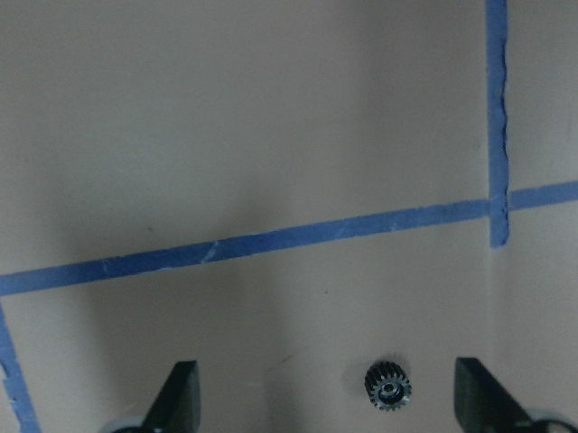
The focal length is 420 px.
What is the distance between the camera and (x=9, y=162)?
0.179 metres

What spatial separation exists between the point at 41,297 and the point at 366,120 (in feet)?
0.557

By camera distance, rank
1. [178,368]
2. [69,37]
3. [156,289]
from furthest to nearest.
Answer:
[156,289] → [69,37] → [178,368]

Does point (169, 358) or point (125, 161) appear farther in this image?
point (169, 358)

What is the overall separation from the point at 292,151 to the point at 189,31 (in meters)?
0.065

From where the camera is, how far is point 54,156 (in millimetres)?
180

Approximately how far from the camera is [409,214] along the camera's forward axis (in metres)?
0.200

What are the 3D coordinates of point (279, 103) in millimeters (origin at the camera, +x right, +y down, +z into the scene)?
(-5, -50, 183)

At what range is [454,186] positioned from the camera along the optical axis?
0.198m

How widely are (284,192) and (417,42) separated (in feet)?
0.287

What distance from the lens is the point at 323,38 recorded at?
178 mm

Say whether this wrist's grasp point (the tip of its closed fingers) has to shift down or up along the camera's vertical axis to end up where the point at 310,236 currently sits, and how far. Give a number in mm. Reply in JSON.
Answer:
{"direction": "up", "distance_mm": 49}

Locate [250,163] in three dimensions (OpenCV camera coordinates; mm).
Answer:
(-18, -24, 188)

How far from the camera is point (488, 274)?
8.29 inches

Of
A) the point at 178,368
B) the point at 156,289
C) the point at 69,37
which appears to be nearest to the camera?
the point at 178,368

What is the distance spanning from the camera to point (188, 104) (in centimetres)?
18.0

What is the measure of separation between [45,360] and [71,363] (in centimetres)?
1.2

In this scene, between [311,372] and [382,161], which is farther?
[311,372]

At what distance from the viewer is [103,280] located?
0.194m

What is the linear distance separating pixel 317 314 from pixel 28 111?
15.7 cm

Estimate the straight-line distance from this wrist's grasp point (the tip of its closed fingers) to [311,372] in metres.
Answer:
0.058

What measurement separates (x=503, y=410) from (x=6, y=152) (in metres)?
0.206

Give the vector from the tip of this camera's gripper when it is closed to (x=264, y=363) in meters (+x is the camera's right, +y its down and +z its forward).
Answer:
(-0.026, 0.016, 0.051)

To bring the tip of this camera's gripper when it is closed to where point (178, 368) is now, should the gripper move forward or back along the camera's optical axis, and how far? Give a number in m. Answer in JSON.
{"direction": "back", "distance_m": 0.022}

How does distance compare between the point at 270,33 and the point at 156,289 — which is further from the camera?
the point at 156,289

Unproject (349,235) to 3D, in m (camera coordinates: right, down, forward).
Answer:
(0.028, 0.008, 0.199)

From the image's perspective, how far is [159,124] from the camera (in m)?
0.181
